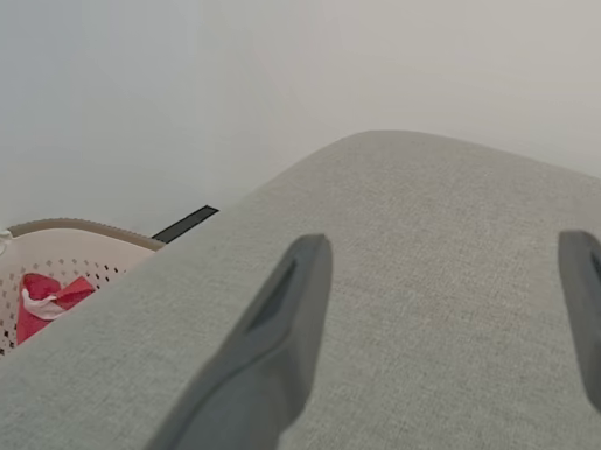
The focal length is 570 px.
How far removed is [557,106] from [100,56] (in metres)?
0.536

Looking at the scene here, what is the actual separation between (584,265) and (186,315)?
0.877 feet

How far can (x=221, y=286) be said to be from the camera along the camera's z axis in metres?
0.345

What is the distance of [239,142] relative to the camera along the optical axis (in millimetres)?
893

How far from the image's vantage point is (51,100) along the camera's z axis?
2.349ft

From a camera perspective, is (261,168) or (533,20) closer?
(533,20)

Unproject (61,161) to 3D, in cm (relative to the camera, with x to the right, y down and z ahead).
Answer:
(-27.6, -7.9, 76.6)

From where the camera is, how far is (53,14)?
26.22 inches

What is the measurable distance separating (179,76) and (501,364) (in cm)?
69.5

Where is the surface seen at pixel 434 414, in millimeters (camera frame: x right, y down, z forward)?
(59, 84, 260)

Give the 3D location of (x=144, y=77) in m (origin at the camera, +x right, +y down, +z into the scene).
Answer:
(-0.200, -0.194, 0.806)

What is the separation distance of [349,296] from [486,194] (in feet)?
0.473

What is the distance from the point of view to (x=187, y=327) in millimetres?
320

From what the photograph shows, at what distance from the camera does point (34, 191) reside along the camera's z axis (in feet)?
2.467

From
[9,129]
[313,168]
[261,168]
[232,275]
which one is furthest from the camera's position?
[261,168]

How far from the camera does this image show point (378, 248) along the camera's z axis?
360 millimetres

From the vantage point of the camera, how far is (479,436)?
248 millimetres

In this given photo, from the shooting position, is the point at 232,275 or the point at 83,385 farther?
the point at 232,275

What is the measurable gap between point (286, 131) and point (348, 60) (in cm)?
16.2

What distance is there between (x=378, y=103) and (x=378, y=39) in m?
0.082

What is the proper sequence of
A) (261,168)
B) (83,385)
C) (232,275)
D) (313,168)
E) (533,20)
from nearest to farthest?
(83,385) < (232,275) < (313,168) < (533,20) < (261,168)

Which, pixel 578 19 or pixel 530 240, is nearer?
pixel 530 240

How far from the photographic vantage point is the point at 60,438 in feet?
0.907
